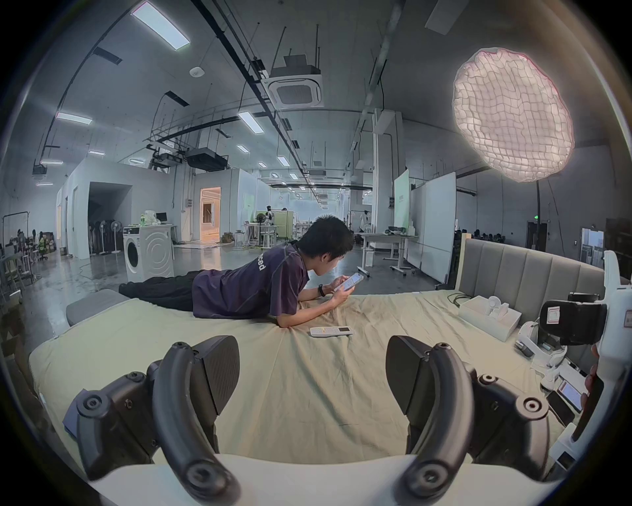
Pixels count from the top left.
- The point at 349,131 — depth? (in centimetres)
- approximately 606.9 centimetres
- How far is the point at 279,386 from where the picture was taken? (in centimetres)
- approximately 37.9 centimetres
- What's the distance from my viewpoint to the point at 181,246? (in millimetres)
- approximately 5631 millimetres
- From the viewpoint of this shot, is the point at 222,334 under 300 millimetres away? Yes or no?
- no
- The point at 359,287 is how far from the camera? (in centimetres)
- approximately 259.8 centimetres
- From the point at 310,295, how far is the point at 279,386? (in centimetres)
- approximately 56.9 centimetres
